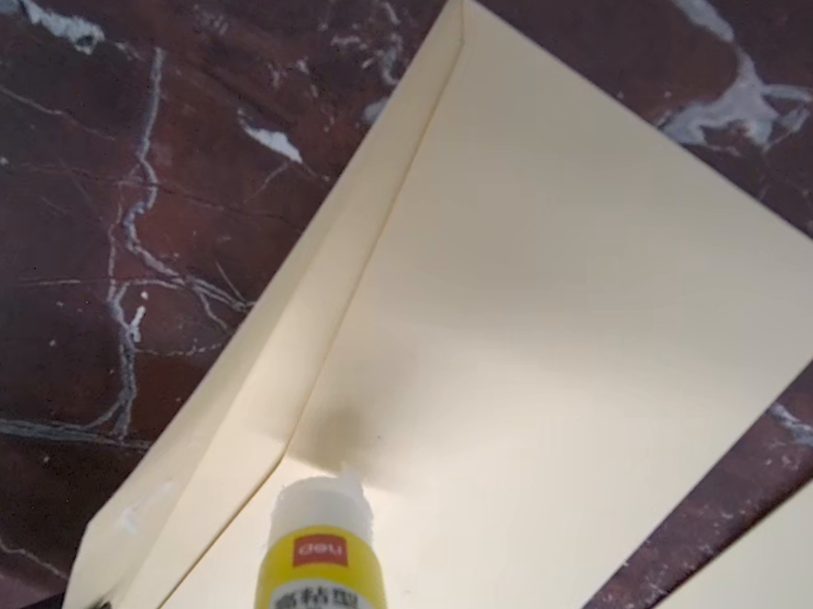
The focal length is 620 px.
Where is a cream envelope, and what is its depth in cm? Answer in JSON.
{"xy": [535, 318], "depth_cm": 14.9}
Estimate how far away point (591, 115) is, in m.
0.134
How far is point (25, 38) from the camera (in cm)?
14.2
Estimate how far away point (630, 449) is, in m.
0.157
